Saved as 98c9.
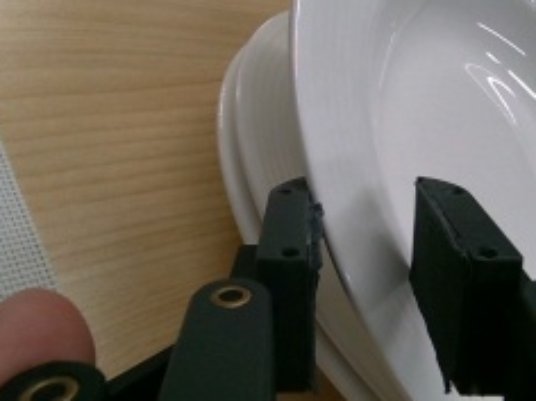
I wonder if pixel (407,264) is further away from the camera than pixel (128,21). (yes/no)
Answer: no
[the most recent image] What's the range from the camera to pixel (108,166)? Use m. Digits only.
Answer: 0.17
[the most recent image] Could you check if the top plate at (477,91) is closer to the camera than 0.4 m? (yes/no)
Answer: yes
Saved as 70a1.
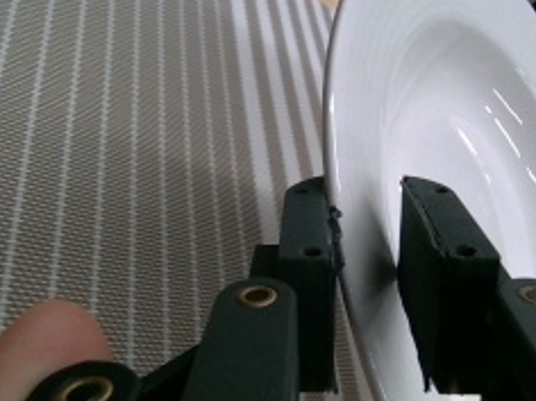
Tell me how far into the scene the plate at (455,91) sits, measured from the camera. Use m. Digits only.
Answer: 0.19
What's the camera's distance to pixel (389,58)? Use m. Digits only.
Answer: 0.15
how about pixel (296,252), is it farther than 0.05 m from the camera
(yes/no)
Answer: yes
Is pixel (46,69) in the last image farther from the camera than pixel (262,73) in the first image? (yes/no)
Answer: yes
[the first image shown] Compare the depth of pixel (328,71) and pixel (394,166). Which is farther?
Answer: pixel (394,166)
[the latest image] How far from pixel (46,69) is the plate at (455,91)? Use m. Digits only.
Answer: 0.16
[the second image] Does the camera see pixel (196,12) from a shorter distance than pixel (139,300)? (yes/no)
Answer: no
